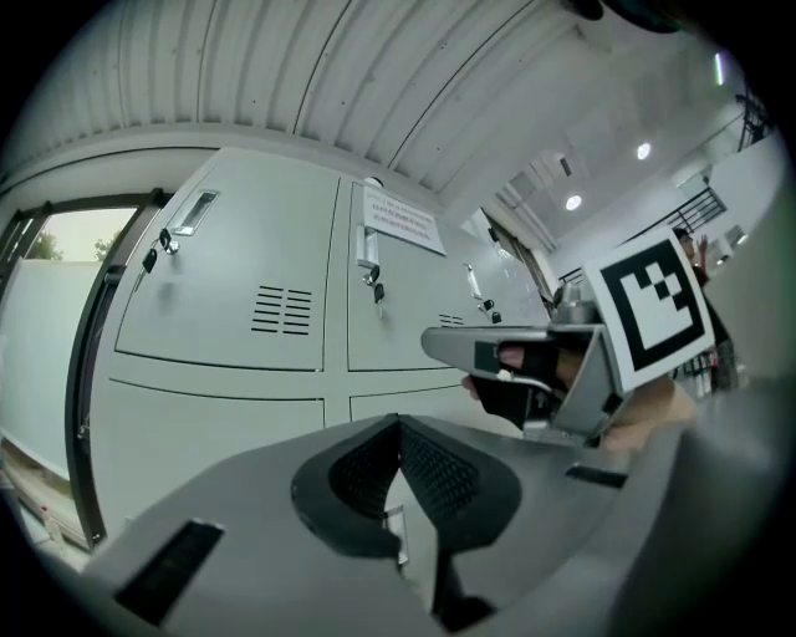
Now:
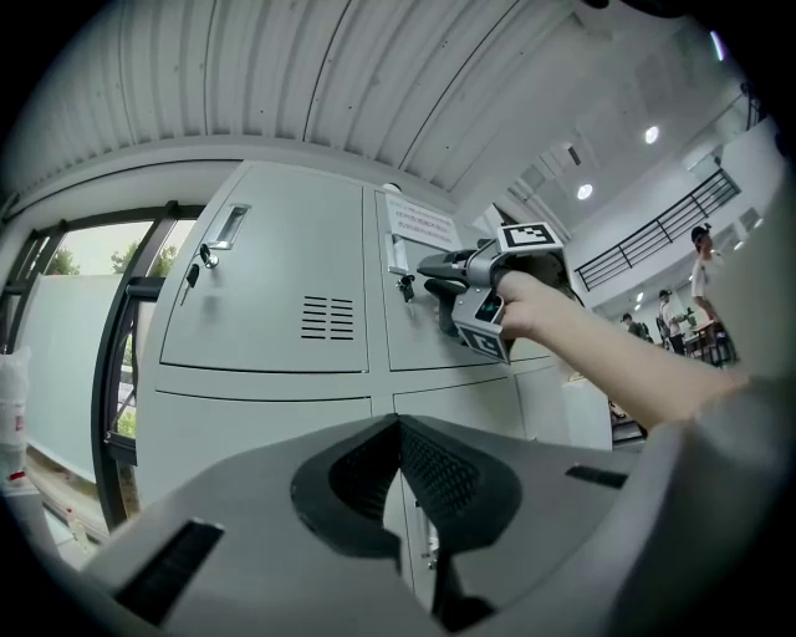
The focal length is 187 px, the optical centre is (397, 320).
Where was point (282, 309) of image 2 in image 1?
[237, 299]
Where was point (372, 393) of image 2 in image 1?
[325, 395]
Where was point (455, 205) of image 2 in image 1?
[443, 208]
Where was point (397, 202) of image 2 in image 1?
[375, 195]
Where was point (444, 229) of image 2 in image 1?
[423, 226]
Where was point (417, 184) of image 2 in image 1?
[405, 184]
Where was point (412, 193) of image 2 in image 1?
[397, 191]
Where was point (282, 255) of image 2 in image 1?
[244, 243]
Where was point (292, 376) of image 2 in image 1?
[241, 371]
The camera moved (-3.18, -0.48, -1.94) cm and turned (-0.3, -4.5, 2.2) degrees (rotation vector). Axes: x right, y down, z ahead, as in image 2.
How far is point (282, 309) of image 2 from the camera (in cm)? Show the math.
Same point in image 1: (237, 299)
Lens distortion: too large to triangulate
Estimated depth ≈ 21.9 cm
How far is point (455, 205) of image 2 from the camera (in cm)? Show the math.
Same point in image 1: (443, 208)
Lens distortion: too large to triangulate
Estimated depth ≈ 142.0 cm
